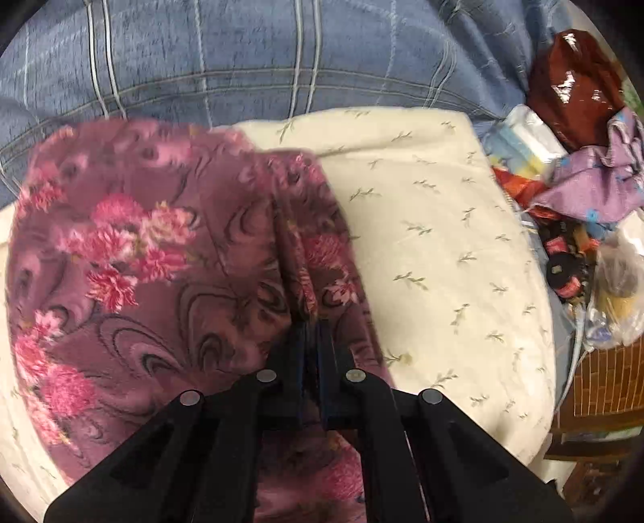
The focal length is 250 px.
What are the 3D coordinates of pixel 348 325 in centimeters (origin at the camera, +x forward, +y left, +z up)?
(11.3, -1.7, -2.8)

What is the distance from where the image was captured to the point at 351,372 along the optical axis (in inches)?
2.75

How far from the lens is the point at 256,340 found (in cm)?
10.3

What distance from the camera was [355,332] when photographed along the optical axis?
11.1 centimetres

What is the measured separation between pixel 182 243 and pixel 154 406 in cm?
7.8

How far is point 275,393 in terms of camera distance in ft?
0.214

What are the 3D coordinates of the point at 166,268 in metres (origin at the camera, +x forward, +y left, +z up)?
(0.102, 0.069, -0.002)

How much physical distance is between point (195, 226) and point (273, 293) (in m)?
0.053

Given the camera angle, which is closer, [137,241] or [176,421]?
[176,421]

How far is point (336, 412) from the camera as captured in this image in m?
0.059

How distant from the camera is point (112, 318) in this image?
8.5cm

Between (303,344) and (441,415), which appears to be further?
(303,344)

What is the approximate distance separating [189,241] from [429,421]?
0.122 m

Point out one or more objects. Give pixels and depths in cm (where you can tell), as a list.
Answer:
- clear plastic bag (620,290)
- purple floral garment (160,257): 10.2 cm
- blue plaid bedcover (241,52)
- dark red shiny bag (571,88)

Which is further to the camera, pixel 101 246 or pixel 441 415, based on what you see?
pixel 101 246

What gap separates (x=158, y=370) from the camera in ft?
0.277

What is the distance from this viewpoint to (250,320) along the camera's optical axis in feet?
0.349

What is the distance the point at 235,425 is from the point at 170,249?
89mm
